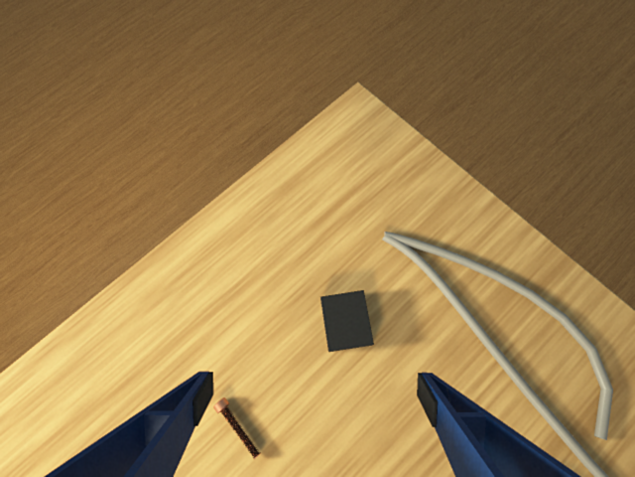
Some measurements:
camera proximity the surface at 468,34 vs the block at pixel 346,321 - the block at pixel 346,321
distance camera to the bolt at pixel 235,425 - 24.1cm
the surface at 622,46/the surface at 330,429 closer to camera - the surface at 330,429
